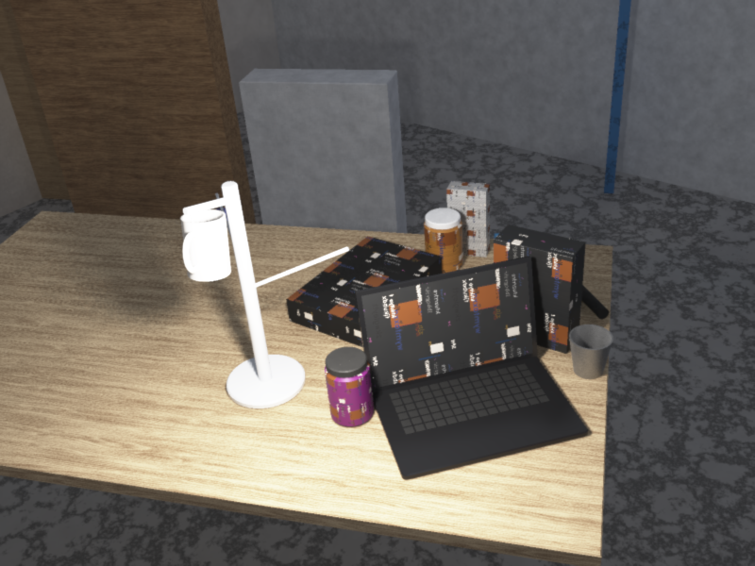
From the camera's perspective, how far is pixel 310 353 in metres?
1.630

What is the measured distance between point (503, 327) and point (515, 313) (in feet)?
0.113

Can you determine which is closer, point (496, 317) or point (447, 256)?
point (496, 317)

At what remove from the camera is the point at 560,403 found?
56.50 inches

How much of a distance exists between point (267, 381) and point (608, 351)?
0.627 meters

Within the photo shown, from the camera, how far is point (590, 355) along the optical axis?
146.0 cm

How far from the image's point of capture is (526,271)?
1.487 metres

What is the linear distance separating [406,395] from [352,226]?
177.9cm

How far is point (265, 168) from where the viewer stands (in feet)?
10.356

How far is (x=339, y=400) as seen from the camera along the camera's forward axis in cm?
140.6

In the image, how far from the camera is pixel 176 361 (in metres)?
1.639

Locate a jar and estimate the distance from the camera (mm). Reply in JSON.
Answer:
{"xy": [444, 237], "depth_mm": 1783}

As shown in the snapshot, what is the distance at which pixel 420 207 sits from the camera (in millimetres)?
4043

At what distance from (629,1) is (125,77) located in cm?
217.2

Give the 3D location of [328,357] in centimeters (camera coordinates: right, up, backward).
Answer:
(-8.3, -12.7, -140.9)

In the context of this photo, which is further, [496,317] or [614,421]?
[614,421]

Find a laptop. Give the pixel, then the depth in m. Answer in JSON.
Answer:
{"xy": [461, 369], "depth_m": 1.522}

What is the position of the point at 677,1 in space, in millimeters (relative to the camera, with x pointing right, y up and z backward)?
(1326, 1246, -3631)

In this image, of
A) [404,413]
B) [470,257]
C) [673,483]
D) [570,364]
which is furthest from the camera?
[673,483]
